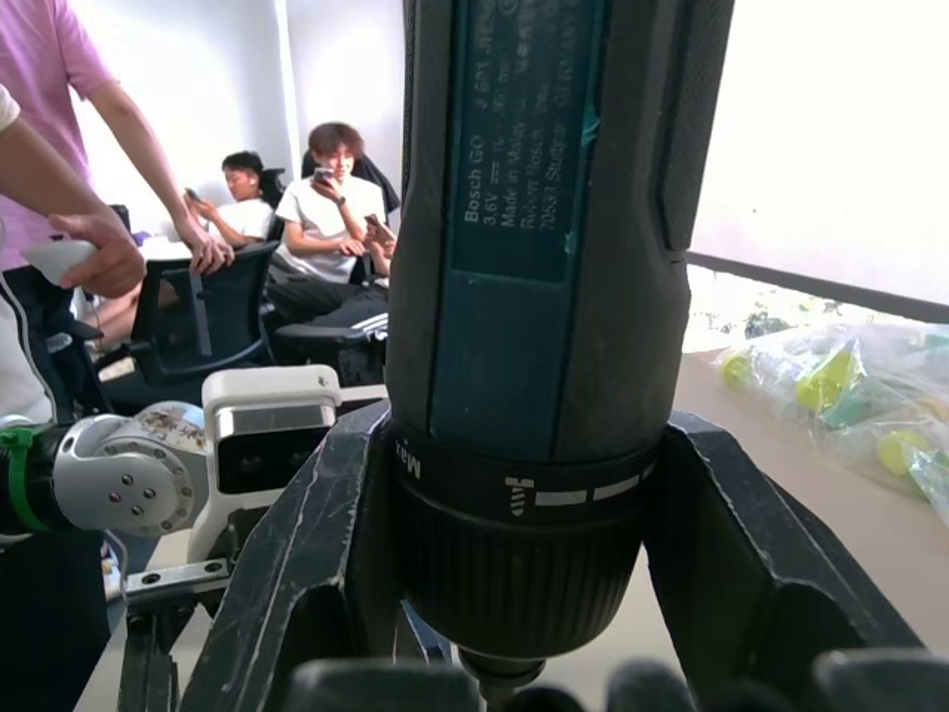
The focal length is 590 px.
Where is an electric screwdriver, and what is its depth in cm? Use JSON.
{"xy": [558, 132], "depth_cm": 5.9}
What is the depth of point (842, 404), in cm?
49.9
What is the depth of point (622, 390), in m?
0.067
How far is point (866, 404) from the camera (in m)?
0.488
